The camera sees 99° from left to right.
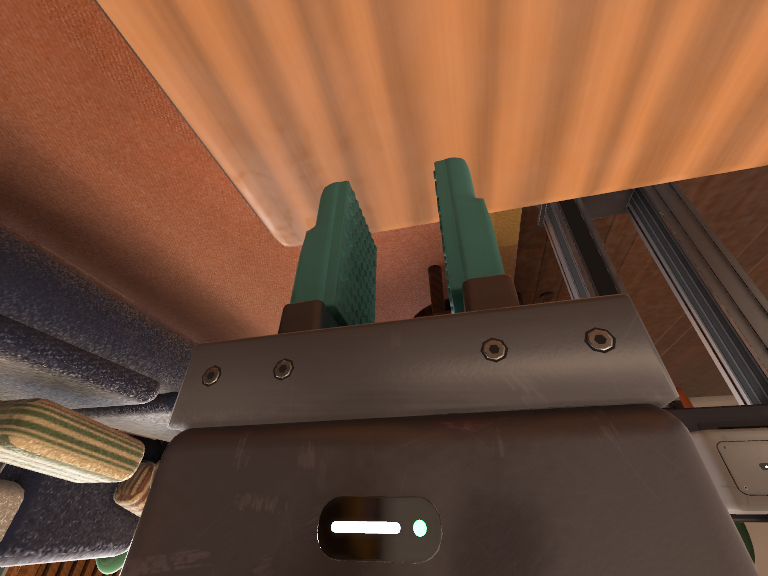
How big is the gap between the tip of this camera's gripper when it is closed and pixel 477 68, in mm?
161

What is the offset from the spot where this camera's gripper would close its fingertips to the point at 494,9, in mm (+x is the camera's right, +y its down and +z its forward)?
(59, -136, 69)

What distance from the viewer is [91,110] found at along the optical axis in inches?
41.00

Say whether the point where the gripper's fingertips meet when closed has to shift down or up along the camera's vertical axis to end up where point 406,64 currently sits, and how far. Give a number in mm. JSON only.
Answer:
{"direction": "up", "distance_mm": 119}

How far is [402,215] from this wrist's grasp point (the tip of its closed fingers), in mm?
208

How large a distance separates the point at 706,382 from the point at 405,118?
418.0 cm

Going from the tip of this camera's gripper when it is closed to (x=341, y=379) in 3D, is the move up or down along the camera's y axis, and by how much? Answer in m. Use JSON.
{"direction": "down", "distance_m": 0.048}

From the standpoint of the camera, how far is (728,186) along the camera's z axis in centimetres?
127.8

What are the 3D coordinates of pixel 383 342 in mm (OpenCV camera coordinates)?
(0, 11, 68)

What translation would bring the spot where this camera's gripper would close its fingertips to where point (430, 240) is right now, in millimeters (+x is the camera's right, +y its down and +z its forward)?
(204, -186, 1378)

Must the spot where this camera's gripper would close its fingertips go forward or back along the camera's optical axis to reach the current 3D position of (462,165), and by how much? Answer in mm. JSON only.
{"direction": "back", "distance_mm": 24}

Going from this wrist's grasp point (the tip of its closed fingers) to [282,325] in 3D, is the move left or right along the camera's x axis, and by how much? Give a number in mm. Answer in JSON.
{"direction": "left", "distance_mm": 32}

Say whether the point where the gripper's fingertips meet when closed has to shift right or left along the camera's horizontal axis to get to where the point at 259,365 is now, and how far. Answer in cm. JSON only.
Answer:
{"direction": "left", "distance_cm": 3.4}

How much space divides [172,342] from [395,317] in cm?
118.3

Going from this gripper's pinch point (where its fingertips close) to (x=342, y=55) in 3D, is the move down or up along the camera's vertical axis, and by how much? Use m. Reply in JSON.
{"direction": "up", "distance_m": 0.123}

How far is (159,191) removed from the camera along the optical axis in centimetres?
129.8

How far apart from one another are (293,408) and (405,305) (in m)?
1.908

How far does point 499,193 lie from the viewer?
307 mm

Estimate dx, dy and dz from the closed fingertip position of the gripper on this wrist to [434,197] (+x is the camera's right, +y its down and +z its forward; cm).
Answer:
(4.1, -5.6, 18.4)

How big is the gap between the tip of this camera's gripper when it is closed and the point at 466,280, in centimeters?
5.8
